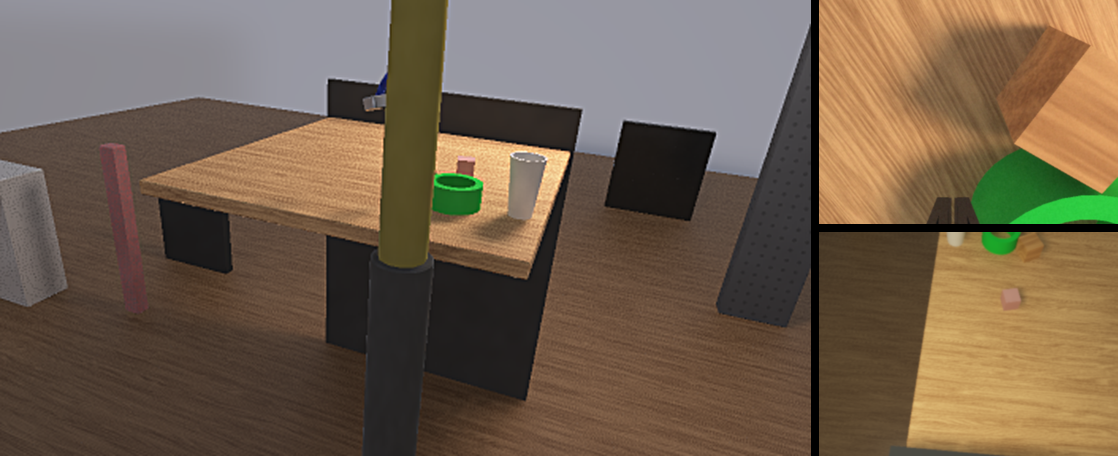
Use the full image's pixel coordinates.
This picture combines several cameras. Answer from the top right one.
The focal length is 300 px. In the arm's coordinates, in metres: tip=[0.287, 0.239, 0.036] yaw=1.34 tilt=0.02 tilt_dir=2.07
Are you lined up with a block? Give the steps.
Block: pixel (1081, 110)
Going straight down, the gripper lands at: (951, 120)
Gap right in the picture ≈ 0.053 m
Gap up in the picture ≈ 0.029 m
Picture right, in the arm's axes = (cos(yaw), sin(yaw)) = (cos(1.34), sin(1.34)) = (0.229, 0.973)
Picture up, in the arm's axes = (-sin(yaw), cos(yaw)) = (-0.973, 0.229)
Move = gap right × picture right + gap up × picture up = 0.053 × (0.229, 0.973) + 0.029 × (-0.973, 0.229) = (-0.016, 0.058) m
Goal = tip + move = (0.287, 0.239) + (-0.016, 0.058) = (0.271, 0.297) m
Distance to move = √((-0.016)² + 0.058²) = 0.060 m
Lined up (within 0.02 m)? 0.060 ≥ 0.02, so no
